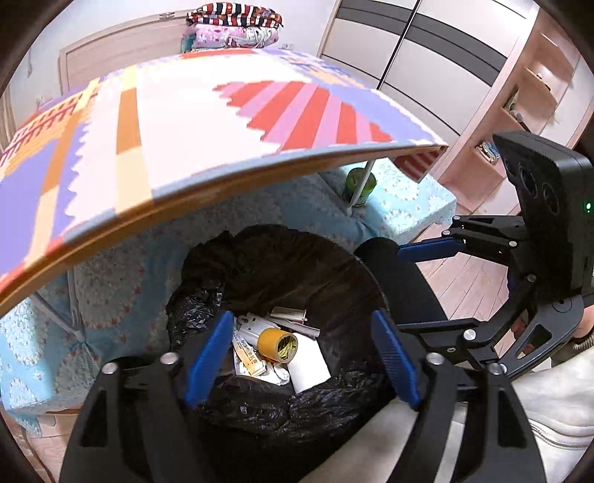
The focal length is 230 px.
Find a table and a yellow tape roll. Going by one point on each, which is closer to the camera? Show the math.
Table: at (223, 122), depth ≈ 15.8 cm
Yellow tape roll: at (278, 344), depth ≈ 29.3 cm
Depths: 15.8 < 29.3
Answer: table
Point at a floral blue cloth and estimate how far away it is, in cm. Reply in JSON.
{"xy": [122, 282], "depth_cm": 27.0}
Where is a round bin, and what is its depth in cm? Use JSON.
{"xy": [371, 284], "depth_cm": 24.9}
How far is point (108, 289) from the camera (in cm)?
25.4
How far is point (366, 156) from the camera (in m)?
0.195
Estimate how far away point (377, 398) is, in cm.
18.2
